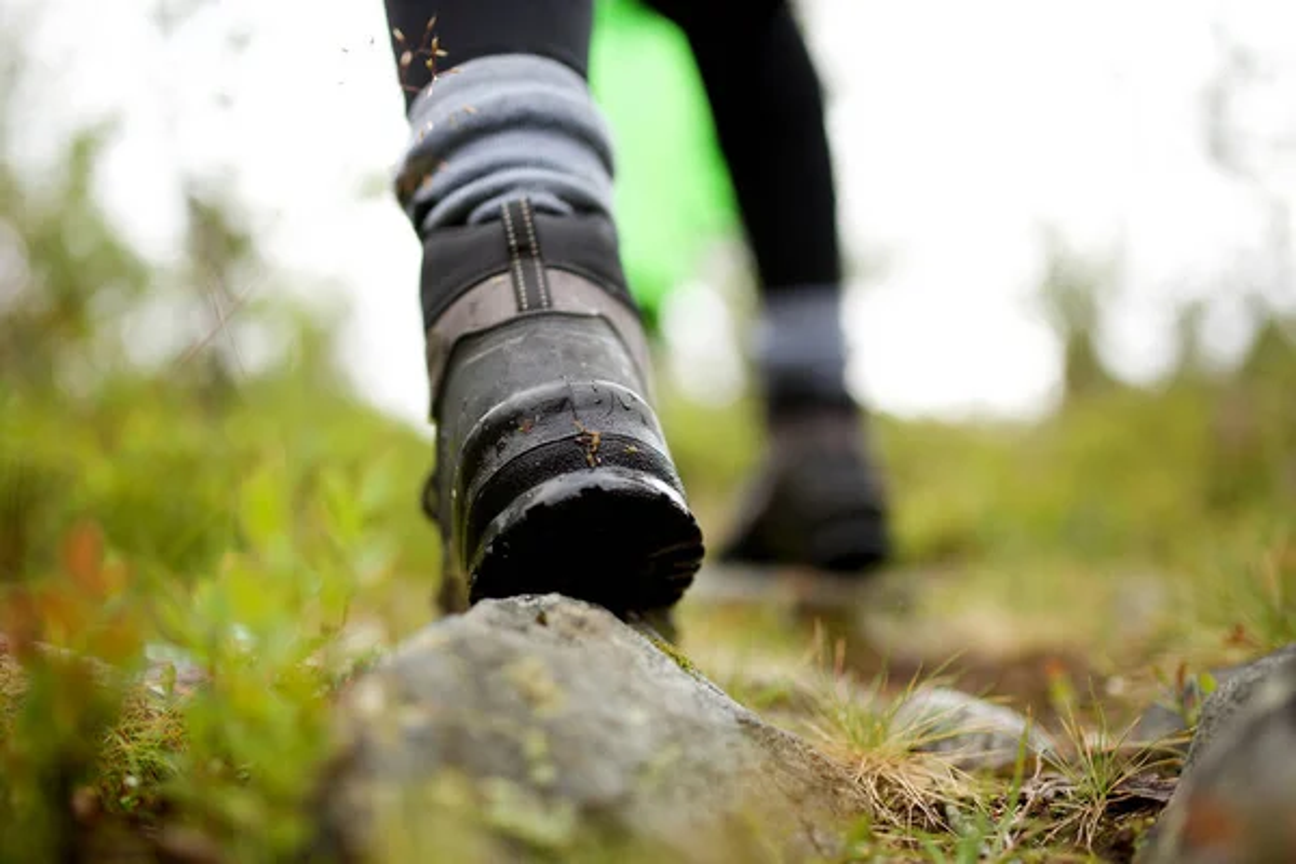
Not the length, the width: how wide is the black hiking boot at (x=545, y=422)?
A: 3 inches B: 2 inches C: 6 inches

A

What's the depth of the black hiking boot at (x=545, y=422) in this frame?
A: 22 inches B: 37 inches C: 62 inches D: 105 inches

A

